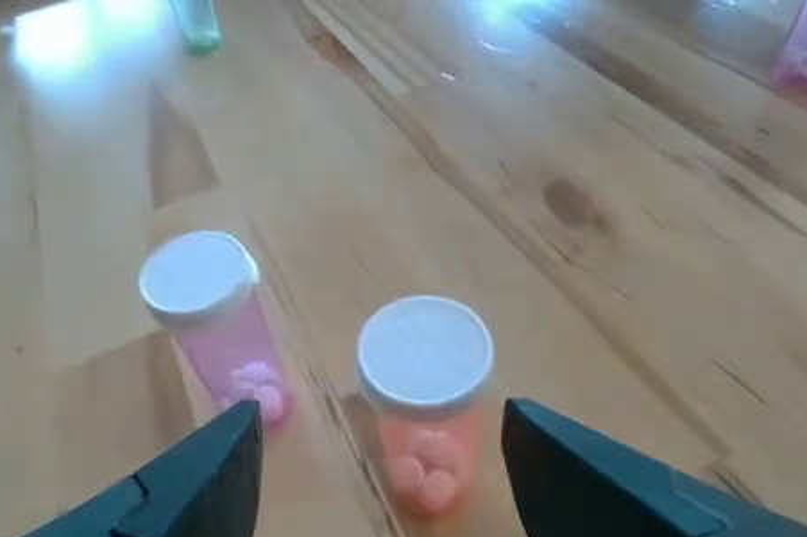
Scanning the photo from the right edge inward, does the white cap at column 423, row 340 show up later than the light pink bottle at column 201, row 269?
No.

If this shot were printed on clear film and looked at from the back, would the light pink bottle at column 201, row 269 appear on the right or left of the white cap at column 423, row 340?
Right.

